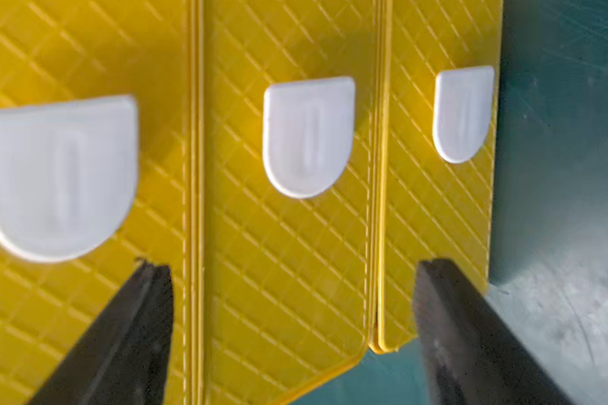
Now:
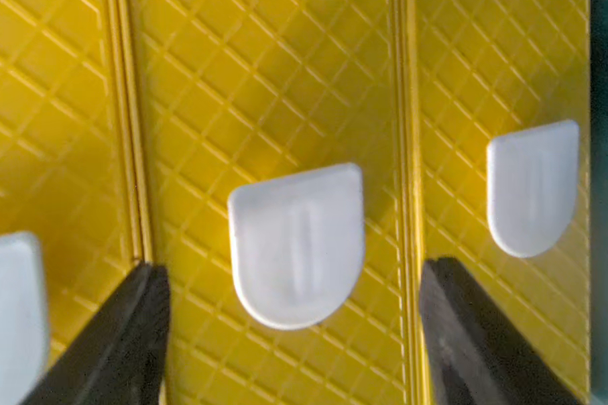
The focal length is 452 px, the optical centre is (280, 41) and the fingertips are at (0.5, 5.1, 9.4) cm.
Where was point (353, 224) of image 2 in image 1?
[346, 123]
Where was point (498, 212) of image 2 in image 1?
[440, 127]
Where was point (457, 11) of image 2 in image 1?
out of view
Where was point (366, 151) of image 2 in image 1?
[354, 73]
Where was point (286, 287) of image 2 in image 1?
[299, 163]
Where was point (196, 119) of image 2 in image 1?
[241, 32]
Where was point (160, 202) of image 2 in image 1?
[211, 94]
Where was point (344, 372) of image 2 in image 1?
[326, 244]
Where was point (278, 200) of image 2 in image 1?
[299, 97]
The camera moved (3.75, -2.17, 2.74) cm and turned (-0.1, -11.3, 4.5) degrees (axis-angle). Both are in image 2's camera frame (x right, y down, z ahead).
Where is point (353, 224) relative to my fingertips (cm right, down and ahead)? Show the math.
Match in image 1: (346, 123)
Lens distortion: small
Without the rotation = (346, 123) rotated by (0.1, 11.3, -4.5) degrees = (448, 117)
Disparity in y = 117 - 224 = -107 px
Pixels from centre = 117 - 41 = 76 px
Depth = (focal length * move down - pixels from centre * move ahead) / disparity = (452 * (-2.17) - 76 * 2.74) / (-107) = (-980.84 - 208.24) / (-107) = -1189.08 / (-107) = 11.1 cm
Right of the camera ≈ 1.8 cm
Down from the camera ≈ 4.2 cm
Offset = (right, down, depth) - fingertips = (1.8, 4.2, 11.1) - (0.5, 5.1, 9.4) = (1.3, -0.9, 1.7) cm
Between the fingers? no
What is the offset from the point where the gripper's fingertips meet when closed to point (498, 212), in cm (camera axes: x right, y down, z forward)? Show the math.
Match in image 1: (440, 127)
Lens distortion: small
Without the rotation = (440, 127) rotated by (0.1, 11.3, -4.5) degrees = (556, 117)
Disparity in y = 117 - 212 = -95 px
Pixels from centre = 117 - 41 = 76 px
Depth = (focal length * move down - pixels from centre * move ahead) / disparity = (452 * (-2.17) - 76 * 2.74) / (-95) = (-980.84 - 208.24) / (-95) = -1189.08 / (-95) = 12.5 cm
Right of the camera ≈ 6.0 cm
Down from the camera ≈ 4.4 cm
Offset = (right, down, depth) - fingertips = (6.0, 4.4, 12.5) - (0.5, 5.1, 9.4) = (5.5, -0.7, 3.1) cm
Between the fingers? no
